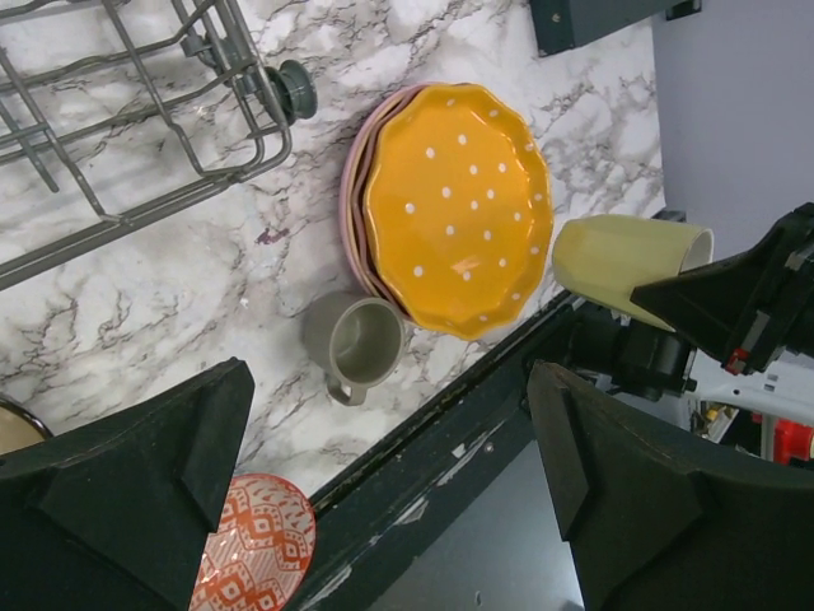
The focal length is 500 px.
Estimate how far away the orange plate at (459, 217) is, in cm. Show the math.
Real size ~ 19.3 cm
Edges: (432, 328), (486, 89)
Size in the image = sqrt((486 - 432)**2 + (328 - 89)**2) = 245 px
Distance from the camera = focal length * real size / size in the image = 500 * 19.3 / 245 = 39.4 cm
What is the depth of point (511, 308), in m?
0.433
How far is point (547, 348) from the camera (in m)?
0.587
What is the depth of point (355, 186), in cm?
34.9
